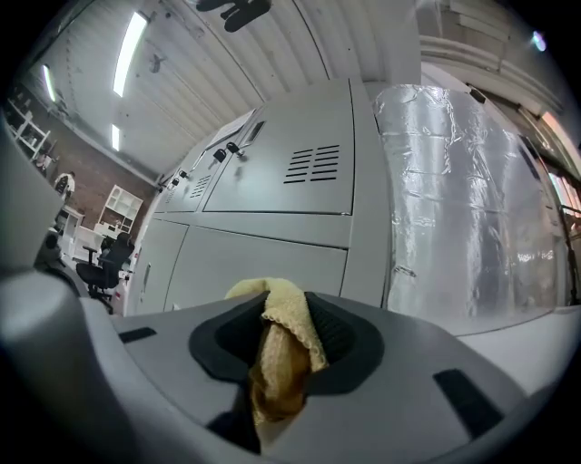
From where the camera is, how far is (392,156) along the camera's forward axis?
19.1 cm

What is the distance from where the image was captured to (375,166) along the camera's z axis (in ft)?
0.40

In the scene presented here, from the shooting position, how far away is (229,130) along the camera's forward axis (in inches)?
16.05

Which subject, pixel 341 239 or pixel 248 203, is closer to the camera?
pixel 341 239

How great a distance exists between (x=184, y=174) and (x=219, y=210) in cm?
34.5

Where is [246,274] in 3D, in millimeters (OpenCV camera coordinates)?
(-47, 51, 139)

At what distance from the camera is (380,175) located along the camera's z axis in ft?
0.38

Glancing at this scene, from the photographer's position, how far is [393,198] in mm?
169

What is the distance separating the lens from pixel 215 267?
6.46 inches

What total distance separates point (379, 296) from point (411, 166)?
8.70 inches

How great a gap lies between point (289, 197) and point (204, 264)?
15.3 cm

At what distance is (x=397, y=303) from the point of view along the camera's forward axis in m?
0.12

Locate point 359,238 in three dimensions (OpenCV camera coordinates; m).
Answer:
(0.057, 0.010, 0.106)

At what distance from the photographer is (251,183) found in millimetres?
201

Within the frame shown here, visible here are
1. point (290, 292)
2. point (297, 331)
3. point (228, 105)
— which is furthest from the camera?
point (228, 105)

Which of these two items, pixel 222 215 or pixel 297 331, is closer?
pixel 297 331

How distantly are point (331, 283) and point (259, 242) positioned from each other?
0.09 m
